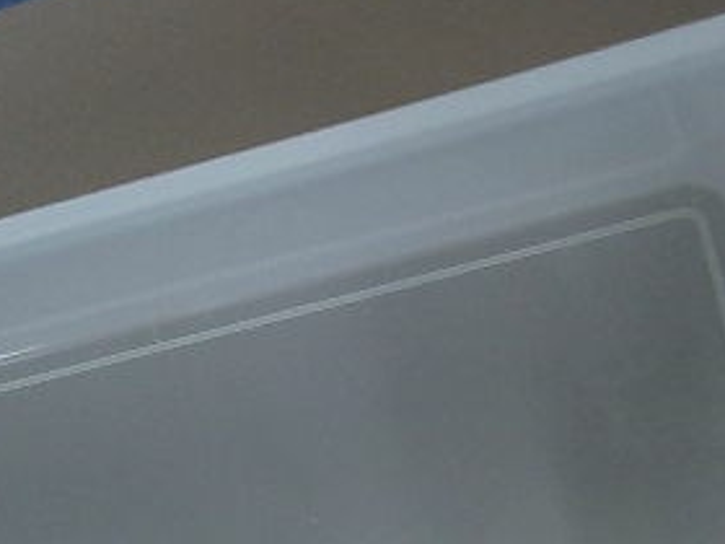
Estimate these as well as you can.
distance camera the spot at pixel (718, 304)
Use a full sentence. Answer: The estimated depth of the spot at pixel (718, 304) from the camera is 10.7 in.
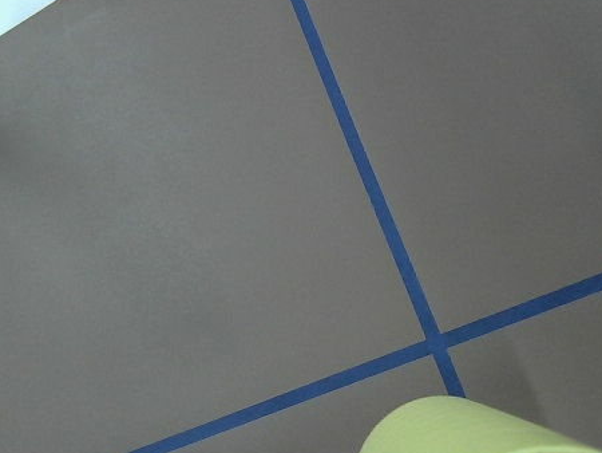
distance camera the spot at pixel (76, 300)
Use a full sentence. Answer: The estimated depth of the spot at pixel (76, 300) from the camera is 20.1 in.
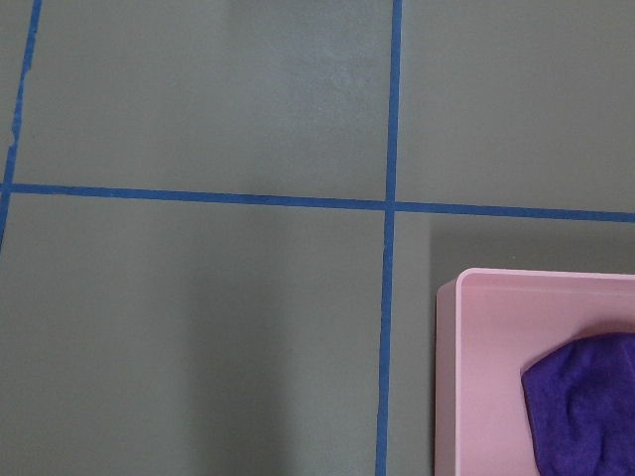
distance camera the spot at pixel (225, 354)
Use a full sentence. Answer: The estimated depth of the spot at pixel (225, 354) from the camera is 17.9 in.
